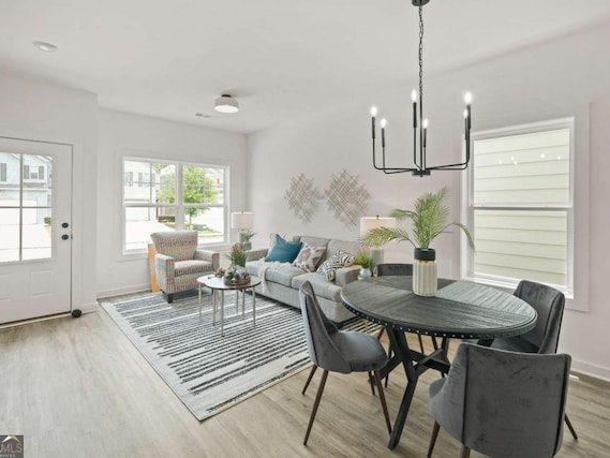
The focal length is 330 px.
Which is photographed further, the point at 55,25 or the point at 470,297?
the point at 55,25

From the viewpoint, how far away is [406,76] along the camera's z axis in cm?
350

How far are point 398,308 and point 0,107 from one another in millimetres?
4417

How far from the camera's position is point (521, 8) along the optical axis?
232cm

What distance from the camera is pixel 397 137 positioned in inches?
156

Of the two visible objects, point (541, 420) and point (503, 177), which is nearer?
point (541, 420)

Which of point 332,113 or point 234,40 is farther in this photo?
point 332,113

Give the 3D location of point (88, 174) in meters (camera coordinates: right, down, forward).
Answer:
(-2.67, -0.67, 4.00)

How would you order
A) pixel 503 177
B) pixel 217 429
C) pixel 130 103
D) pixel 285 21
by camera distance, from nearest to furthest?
pixel 217 429
pixel 285 21
pixel 503 177
pixel 130 103

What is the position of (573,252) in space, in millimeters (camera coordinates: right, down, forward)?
(2207, 195, 2758)

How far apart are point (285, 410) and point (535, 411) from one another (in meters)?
1.45

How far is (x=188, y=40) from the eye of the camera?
2.74 m

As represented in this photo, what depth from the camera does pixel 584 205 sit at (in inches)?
105

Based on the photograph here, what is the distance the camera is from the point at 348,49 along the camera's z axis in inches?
115

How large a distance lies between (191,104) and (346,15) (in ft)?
9.10

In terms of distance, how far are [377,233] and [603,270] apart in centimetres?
173

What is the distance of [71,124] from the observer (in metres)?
3.86

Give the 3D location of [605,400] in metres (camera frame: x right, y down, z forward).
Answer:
(2.07, 1.19, 2.32)

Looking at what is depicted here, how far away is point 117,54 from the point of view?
2.98 meters

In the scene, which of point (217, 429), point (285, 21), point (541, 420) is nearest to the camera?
point (541, 420)

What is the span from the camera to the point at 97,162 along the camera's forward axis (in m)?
4.16

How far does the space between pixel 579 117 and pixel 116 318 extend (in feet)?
16.2

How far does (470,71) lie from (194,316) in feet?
12.9
